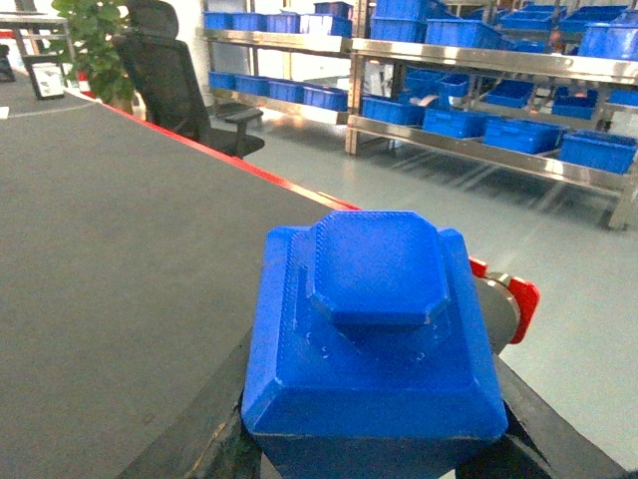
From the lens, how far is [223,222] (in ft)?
2.074

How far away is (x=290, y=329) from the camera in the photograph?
0.222ft

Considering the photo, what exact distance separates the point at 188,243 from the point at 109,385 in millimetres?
256

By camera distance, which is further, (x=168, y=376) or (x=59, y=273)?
(x=59, y=273)

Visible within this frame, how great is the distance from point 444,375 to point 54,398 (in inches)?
14.91

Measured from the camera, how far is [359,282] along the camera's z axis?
0.064 metres

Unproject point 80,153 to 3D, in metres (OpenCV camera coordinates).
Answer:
(-0.550, -0.216, 0.893)

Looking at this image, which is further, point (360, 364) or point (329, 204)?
point (329, 204)

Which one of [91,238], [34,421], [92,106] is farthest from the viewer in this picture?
[92,106]

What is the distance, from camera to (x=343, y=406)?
63 mm

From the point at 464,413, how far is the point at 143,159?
37.08 inches

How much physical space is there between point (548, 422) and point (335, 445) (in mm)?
35

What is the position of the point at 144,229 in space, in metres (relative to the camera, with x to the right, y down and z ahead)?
(-0.275, -0.031, 0.602)

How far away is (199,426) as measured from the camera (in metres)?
0.064

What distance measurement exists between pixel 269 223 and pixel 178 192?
0.706ft

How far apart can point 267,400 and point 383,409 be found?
18mm

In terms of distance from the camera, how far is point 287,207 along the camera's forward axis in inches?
27.05

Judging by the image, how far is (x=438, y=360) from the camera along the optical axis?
0.212ft

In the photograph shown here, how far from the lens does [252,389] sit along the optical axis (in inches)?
2.58

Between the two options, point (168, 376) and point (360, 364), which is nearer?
point (360, 364)

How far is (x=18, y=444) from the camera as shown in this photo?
298mm

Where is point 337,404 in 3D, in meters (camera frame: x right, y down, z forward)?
(0.001, 0.024, 0.063)

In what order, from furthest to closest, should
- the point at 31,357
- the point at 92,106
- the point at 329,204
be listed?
1. the point at 92,106
2. the point at 329,204
3. the point at 31,357
